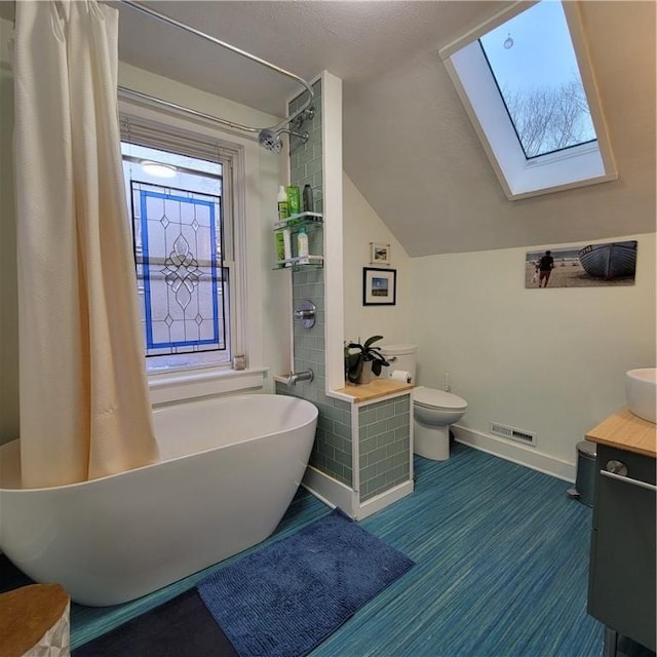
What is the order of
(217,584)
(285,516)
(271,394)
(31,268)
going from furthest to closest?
(271,394)
(285,516)
(217,584)
(31,268)

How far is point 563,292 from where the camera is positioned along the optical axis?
2.38 metres

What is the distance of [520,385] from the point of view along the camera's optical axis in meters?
2.63

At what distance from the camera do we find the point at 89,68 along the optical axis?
1388 millimetres

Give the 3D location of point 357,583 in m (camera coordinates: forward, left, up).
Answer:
(1.56, -0.13, -1.13)

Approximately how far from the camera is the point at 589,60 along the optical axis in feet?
5.12

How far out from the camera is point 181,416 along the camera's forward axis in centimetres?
209

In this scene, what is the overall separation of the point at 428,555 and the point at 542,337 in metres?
1.67

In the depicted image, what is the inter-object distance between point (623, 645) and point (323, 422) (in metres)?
1.54

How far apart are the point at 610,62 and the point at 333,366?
195 cm

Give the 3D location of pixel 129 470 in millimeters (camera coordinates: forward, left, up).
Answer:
(1351, 762, -545)

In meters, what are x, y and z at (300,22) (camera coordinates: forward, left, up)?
(1.63, 0.13, 1.42)

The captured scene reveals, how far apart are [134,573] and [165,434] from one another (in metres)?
0.73

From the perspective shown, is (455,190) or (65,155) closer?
(65,155)

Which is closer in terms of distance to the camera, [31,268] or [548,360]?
[31,268]

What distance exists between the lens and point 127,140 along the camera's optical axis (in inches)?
81.4

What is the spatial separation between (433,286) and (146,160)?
2.39 m

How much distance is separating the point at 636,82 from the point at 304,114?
5.35 feet

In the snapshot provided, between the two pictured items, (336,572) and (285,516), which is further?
(285,516)

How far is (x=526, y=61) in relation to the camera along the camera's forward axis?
1.94 meters

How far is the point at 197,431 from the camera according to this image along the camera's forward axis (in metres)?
2.16

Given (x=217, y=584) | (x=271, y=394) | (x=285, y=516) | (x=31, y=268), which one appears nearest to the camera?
(x=31, y=268)

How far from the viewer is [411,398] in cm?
224
